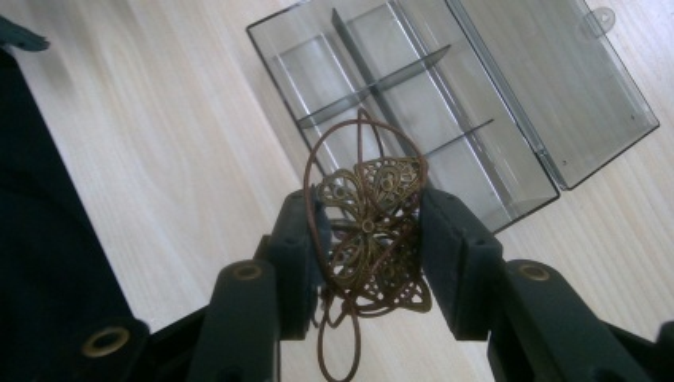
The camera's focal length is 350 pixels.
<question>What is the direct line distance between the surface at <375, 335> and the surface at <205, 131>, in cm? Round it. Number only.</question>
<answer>19</answer>
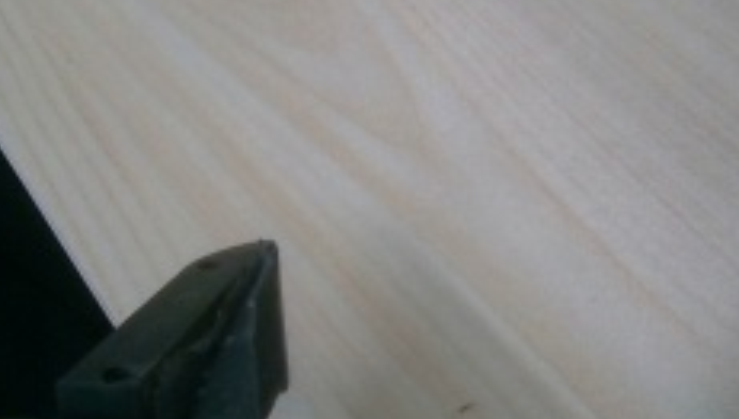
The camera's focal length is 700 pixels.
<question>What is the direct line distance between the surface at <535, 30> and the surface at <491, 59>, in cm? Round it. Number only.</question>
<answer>1</answer>
